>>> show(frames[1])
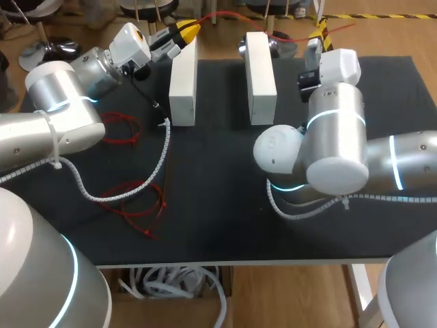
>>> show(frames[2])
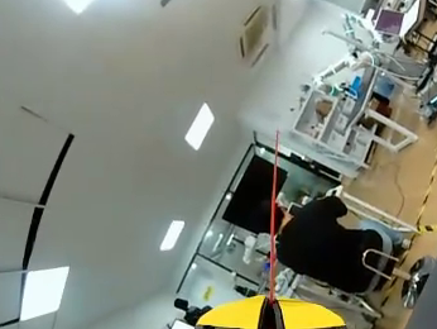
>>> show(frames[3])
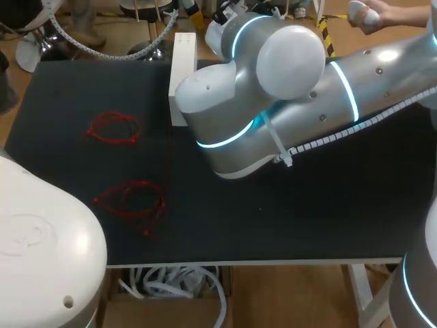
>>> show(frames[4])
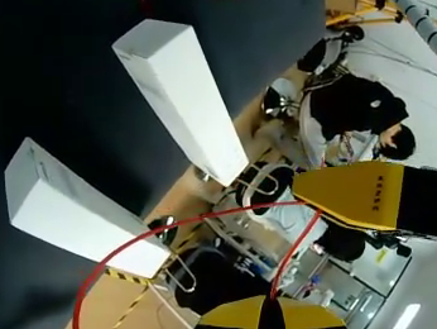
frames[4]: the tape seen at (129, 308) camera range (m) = 2.0
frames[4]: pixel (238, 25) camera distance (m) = 0.4
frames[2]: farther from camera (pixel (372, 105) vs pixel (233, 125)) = pixel (233, 125)
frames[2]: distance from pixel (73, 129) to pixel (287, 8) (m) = 4.1
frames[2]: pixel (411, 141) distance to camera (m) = 2.4
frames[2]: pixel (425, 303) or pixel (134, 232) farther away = pixel (134, 232)
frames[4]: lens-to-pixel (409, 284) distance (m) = 3.8
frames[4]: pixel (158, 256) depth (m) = 0.4
